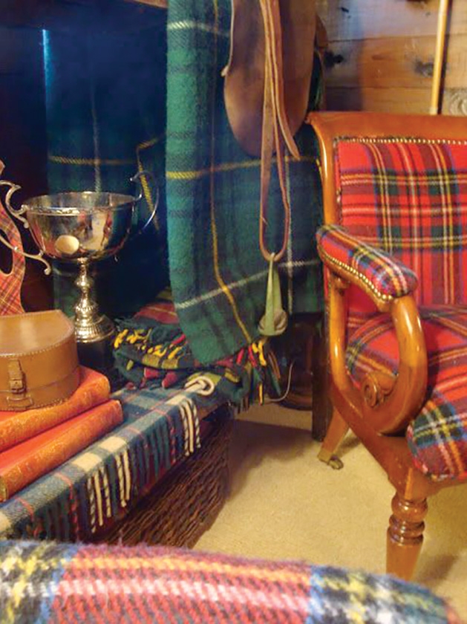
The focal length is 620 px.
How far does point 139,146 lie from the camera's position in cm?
135

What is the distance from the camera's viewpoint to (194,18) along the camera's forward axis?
3.32ft

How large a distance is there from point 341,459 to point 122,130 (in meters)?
0.97

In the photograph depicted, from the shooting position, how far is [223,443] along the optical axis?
134 centimetres

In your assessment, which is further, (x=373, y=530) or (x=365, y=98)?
(x=365, y=98)

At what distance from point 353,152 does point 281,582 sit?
1.03m

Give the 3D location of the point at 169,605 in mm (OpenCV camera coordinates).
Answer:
(-42, 194, 410)

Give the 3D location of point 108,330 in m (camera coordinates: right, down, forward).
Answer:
(-0.25, 0.04, 1.25)

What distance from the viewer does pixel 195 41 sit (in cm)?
102

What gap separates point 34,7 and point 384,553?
1228 millimetres

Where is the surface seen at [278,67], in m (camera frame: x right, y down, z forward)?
(0.09, -0.46, 1.17)

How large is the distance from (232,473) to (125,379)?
44cm

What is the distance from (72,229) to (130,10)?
0.41 metres

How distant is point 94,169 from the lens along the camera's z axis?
50.6 inches

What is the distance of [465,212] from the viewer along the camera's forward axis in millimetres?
1351

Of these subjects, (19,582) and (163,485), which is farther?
(163,485)

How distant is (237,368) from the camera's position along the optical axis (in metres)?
1.22

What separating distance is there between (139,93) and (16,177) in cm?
31

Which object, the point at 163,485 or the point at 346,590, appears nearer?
the point at 346,590

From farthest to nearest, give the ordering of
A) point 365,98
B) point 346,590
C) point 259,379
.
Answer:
1. point 365,98
2. point 259,379
3. point 346,590

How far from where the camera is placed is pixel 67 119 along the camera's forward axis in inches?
49.1

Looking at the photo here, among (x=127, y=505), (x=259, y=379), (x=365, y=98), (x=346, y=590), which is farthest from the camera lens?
(x=365, y=98)

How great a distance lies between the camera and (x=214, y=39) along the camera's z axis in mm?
1062
